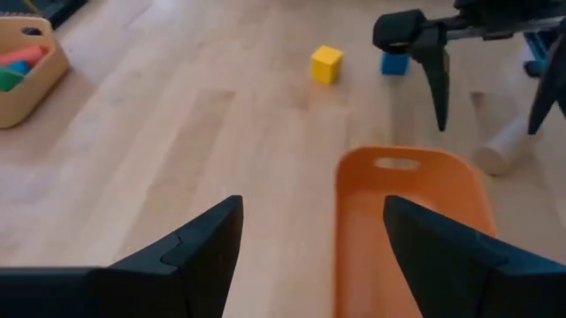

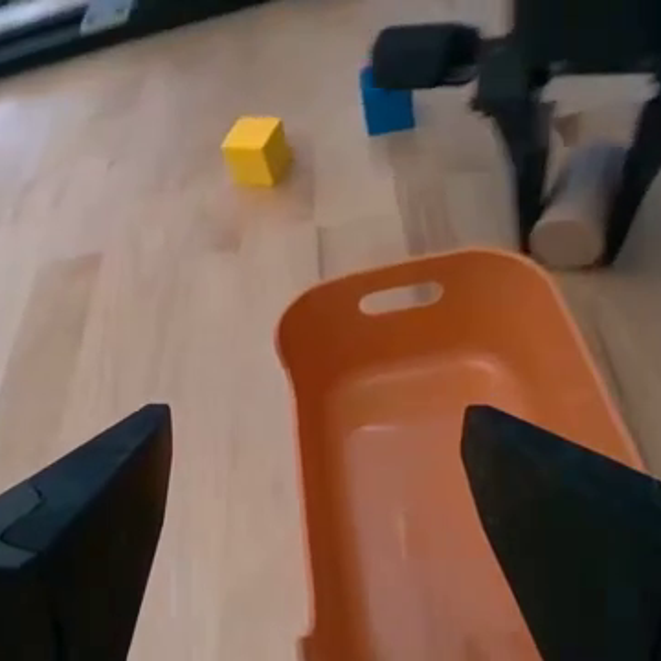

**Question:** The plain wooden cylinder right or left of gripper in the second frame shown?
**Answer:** right

